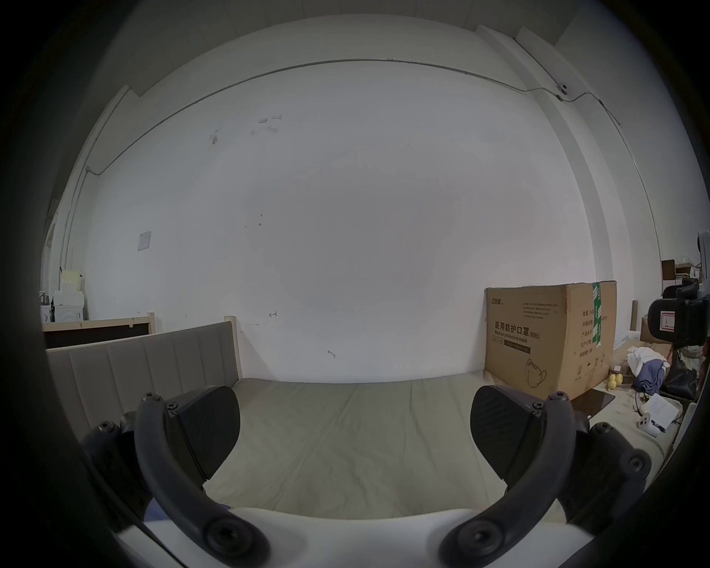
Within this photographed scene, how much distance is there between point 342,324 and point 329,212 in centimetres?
63.5

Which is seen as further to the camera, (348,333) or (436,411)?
(348,333)

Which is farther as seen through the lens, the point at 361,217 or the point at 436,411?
the point at 361,217

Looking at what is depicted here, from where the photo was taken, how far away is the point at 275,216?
3.803 feet

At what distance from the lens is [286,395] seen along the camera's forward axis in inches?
35.87

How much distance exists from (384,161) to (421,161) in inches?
9.30

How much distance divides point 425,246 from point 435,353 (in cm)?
61.2

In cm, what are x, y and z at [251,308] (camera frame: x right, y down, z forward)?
(-61.5, 14.1, 113.8)

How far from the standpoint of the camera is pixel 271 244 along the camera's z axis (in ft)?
3.780

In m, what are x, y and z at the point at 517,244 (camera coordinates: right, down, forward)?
(1.072, -0.269, 1.107)

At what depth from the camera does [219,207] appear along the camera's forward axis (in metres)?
1.175

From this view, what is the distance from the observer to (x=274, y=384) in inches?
41.04

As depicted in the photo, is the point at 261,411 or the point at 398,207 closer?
the point at 261,411

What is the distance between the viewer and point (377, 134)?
1.167 m

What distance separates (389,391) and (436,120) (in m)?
1.804

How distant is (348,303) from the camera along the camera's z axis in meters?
1.125

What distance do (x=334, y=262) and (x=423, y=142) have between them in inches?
40.08

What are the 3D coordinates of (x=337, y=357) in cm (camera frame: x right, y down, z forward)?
(-10.3, 40.0, 111.3)

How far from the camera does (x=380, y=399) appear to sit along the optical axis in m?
0.870

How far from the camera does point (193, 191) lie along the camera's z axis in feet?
3.902

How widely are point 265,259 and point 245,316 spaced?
362mm
